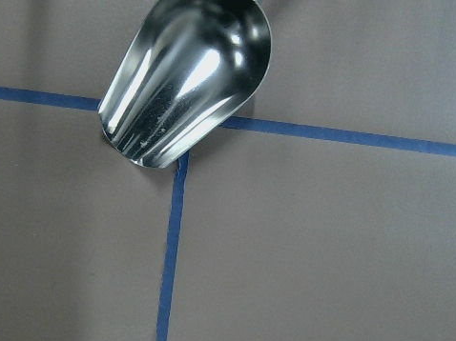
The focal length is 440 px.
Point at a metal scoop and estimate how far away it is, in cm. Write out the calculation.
Pixel: (195, 62)
Endpoints: (138, 31), (250, 95)
Apparent span = √((250 − 138)² + (95 − 31)²) = 129 px
Actual span ≈ 9.7 cm
Depth = focal length × actual span ÷ apparent span = 440 × 9.7 ÷ 129 = 33.1 cm
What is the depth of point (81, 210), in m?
0.364
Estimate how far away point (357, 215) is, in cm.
37.6
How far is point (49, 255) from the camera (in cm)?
36.4
